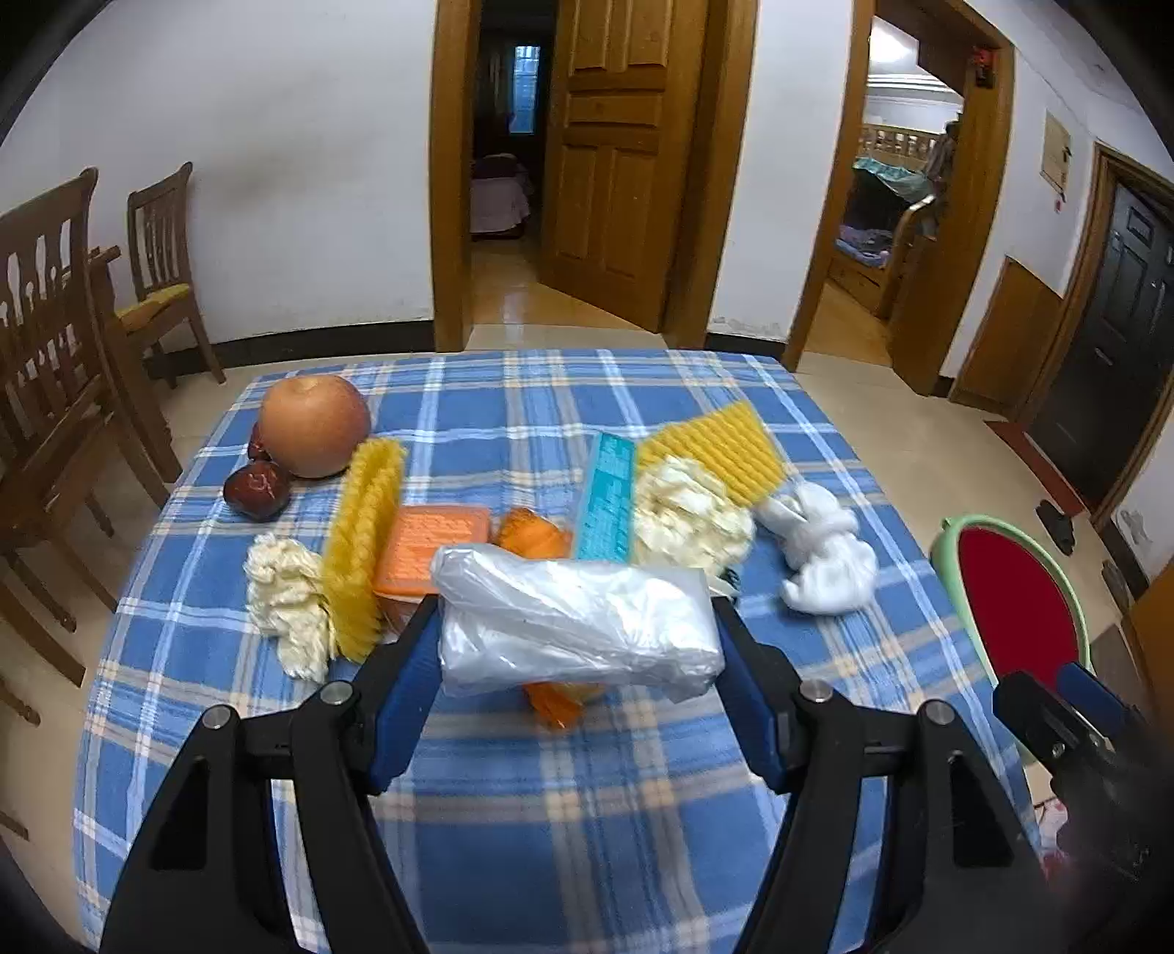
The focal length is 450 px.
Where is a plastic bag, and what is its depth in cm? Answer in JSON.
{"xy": [519, 621], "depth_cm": 9.2}
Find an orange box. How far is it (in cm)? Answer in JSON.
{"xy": [422, 531], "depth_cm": 18.7}
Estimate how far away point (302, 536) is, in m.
0.23
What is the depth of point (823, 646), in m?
0.20
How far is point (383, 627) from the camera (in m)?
0.19
